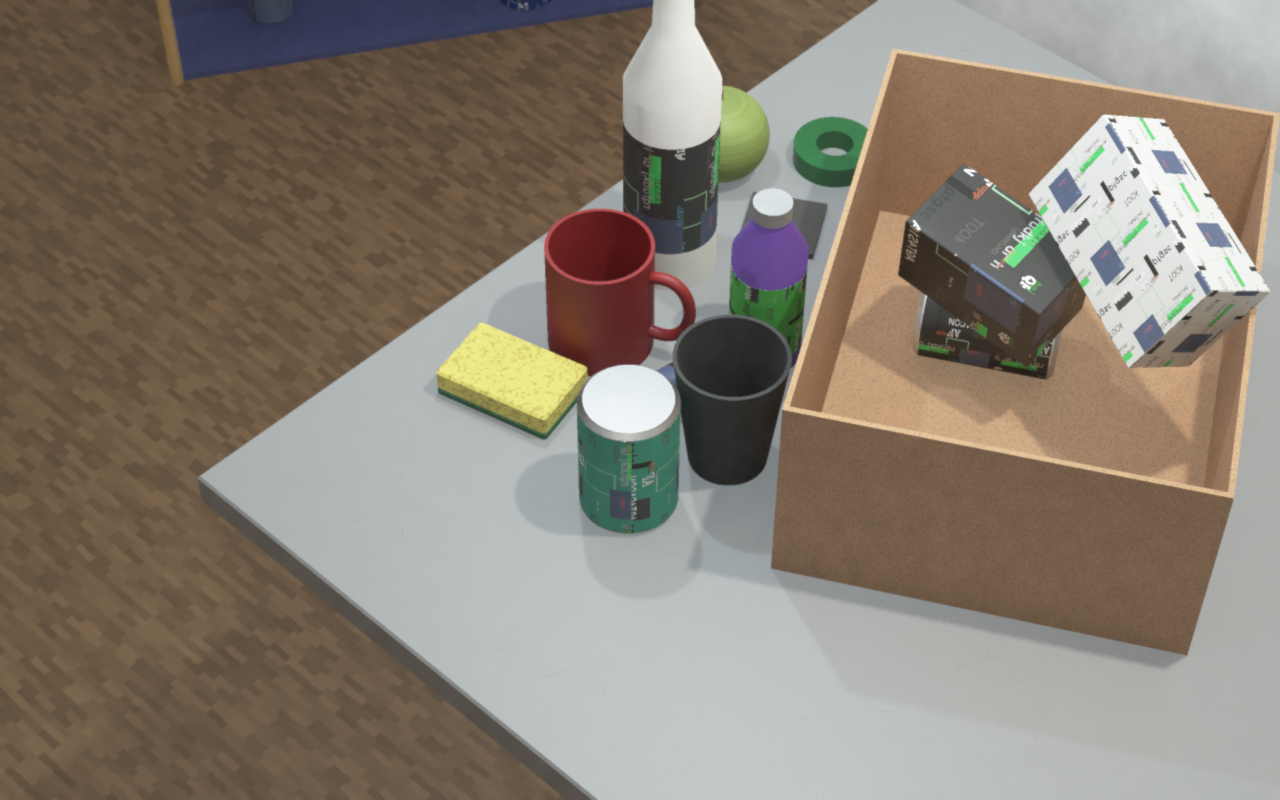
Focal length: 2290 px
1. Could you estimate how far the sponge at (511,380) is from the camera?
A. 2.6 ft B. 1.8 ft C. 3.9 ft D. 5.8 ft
D. 5.8 ft
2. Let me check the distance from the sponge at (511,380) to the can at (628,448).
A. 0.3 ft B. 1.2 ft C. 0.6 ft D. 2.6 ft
C. 0.6 ft
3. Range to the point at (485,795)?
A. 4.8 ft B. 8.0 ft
B. 8.0 ft
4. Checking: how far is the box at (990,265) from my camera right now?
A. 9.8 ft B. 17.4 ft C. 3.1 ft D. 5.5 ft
D. 5.5 ft
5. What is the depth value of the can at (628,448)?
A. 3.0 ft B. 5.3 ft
B. 5.3 ft
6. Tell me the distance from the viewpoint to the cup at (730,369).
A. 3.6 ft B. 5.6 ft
B. 5.6 ft
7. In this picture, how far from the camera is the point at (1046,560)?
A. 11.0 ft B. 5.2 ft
B. 5.2 ft
